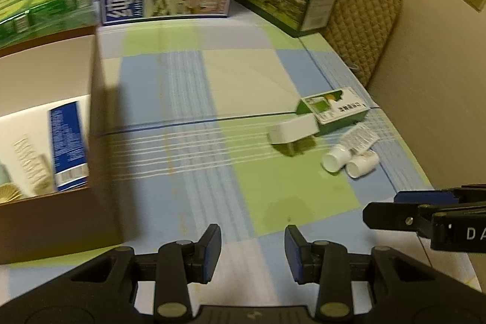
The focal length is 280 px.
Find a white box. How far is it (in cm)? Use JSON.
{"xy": [292, 129], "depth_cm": 34.2}
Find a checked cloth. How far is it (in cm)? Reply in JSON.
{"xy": [223, 82], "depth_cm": 43.2}
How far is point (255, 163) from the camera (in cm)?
35.5
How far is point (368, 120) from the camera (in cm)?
45.5
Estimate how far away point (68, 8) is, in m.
0.383
